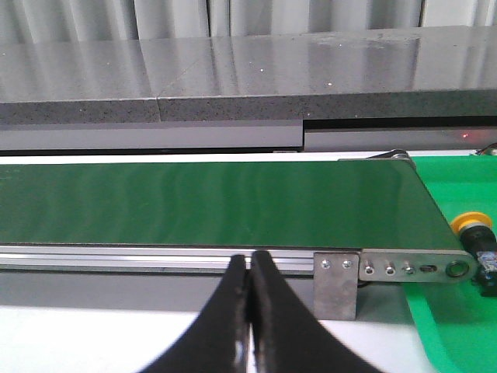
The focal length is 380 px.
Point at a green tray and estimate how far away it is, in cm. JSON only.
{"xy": [457, 327], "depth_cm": 29.9}
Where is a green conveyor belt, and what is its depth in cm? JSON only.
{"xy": [210, 202], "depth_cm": 35.6}
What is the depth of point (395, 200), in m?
0.341
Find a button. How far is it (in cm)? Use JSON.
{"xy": [475, 237], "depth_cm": 34.7}
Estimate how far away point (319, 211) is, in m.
0.332
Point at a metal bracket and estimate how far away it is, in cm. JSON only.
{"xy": [336, 284], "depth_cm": 29.7}
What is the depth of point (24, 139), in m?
0.644
